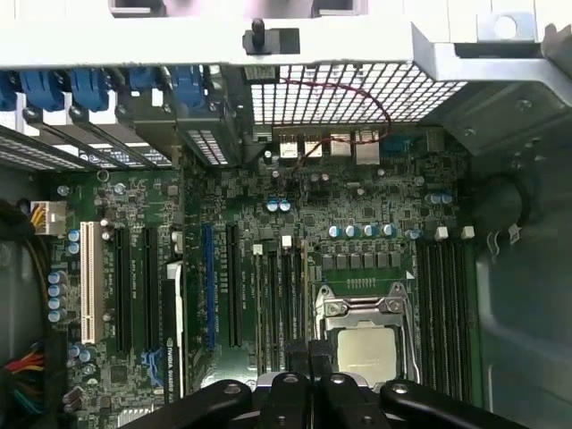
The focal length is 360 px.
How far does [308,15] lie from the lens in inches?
11.52

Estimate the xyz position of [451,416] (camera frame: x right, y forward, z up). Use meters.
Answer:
(0.043, 0.089, -0.050)

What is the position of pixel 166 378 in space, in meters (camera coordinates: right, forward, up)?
(-0.064, 0.192, -0.087)

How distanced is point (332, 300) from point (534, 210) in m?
0.14

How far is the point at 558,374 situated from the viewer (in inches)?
7.87

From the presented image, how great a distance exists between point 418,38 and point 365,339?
20.3 cm

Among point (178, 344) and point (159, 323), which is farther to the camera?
point (159, 323)

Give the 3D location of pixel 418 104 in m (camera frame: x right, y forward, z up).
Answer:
(0.079, 0.207, 0.068)

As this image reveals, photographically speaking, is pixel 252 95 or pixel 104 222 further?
pixel 104 222

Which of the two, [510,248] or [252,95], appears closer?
[252,95]

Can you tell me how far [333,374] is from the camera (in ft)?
0.38

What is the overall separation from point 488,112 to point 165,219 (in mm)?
221

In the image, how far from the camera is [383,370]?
0.26 metres

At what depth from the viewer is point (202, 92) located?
0.15 metres

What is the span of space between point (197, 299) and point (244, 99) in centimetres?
12.2

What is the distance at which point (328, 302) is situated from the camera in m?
0.26

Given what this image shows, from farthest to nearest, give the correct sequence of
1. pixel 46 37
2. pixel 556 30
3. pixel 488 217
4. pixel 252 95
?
pixel 488 217
pixel 252 95
pixel 556 30
pixel 46 37

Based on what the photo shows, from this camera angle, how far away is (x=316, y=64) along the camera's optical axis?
0.12 meters

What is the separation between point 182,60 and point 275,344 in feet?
0.67

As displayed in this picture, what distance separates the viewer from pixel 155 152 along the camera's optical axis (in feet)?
0.72

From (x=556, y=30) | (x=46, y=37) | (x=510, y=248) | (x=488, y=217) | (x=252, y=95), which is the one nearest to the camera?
(x=46, y=37)

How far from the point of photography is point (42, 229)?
237 mm

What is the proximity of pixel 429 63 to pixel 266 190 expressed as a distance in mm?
157
